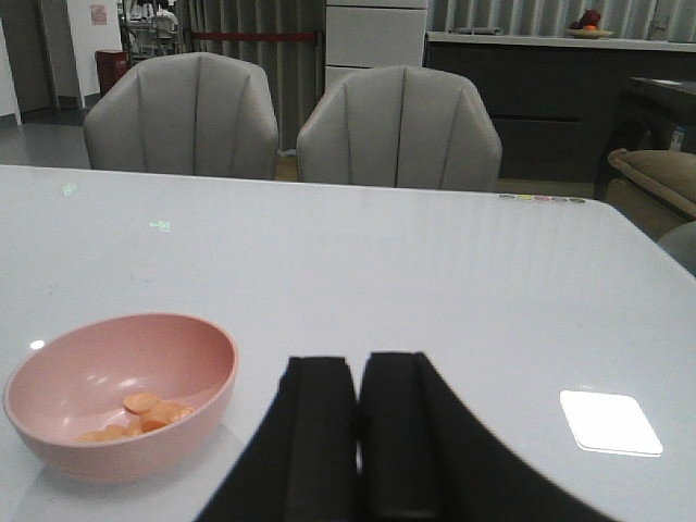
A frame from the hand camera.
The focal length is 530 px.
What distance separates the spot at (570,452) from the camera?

35.9 cm from the camera.

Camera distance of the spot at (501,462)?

7.5 cm, roughly.

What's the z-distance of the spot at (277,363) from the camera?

I'd estimate 43.8 cm.

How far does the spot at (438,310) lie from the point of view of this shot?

Roughly 52.8 cm from the viewpoint.

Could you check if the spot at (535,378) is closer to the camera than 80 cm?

yes

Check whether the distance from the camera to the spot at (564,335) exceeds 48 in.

no

